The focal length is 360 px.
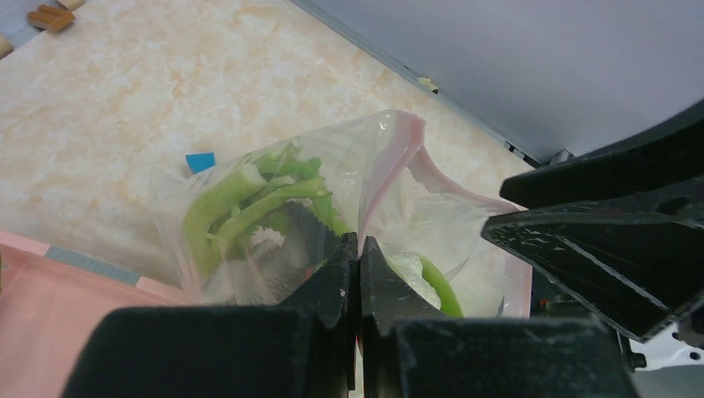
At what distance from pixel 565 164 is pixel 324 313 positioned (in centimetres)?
16.3

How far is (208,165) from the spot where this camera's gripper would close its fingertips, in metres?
0.33

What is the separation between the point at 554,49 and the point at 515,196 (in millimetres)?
392

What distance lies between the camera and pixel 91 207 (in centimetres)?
40.6

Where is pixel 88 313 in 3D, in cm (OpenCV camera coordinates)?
(-28.3, 12.0, 37.3)

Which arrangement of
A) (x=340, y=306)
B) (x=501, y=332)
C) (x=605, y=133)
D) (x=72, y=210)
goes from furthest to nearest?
(x=605, y=133)
(x=72, y=210)
(x=340, y=306)
(x=501, y=332)

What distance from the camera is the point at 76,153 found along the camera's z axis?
0.42 meters

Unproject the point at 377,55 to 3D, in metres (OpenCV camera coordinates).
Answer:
(0.032, -0.233, 0.582)

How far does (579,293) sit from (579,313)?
0.841 feet

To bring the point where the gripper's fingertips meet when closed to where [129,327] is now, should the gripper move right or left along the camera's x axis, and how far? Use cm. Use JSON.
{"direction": "left", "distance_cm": 2.1}

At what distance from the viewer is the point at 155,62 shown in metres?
0.48

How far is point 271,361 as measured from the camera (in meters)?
0.03

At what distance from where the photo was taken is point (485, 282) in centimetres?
49.3

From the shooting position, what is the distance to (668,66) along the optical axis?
43.7 cm

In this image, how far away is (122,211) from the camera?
0.41 metres

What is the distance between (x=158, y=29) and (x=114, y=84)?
0.343ft

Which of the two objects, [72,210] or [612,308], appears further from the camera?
[72,210]

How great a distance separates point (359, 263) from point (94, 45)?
1.792 ft

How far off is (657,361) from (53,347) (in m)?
0.58

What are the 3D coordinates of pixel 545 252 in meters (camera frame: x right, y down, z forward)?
(0.089, 0.025, 0.170)

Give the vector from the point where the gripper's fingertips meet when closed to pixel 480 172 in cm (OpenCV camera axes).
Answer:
(19.1, -6.2, 41.0)

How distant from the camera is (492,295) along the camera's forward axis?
1.604ft

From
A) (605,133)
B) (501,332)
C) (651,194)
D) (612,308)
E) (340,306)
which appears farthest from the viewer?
(605,133)

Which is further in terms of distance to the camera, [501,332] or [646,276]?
[646,276]

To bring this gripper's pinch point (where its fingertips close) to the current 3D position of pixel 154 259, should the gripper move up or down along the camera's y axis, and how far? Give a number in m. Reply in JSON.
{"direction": "down", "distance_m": 0.049}

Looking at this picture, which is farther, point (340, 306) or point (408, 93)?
point (408, 93)

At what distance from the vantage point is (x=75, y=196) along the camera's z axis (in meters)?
0.41
